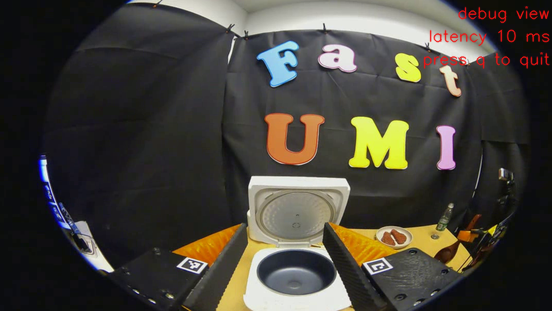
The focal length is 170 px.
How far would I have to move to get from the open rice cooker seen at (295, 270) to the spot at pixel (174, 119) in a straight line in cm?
80.8cm

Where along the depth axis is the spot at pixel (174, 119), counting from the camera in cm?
63.4cm

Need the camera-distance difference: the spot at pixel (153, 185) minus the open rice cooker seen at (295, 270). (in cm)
19.4cm

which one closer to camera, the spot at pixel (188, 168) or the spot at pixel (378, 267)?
the spot at pixel (378, 267)

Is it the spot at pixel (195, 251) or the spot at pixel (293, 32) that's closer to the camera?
the spot at pixel (195, 251)

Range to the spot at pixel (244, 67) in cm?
87.0cm

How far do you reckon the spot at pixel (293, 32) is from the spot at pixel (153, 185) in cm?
122.5cm

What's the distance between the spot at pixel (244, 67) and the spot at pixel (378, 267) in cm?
109.1cm

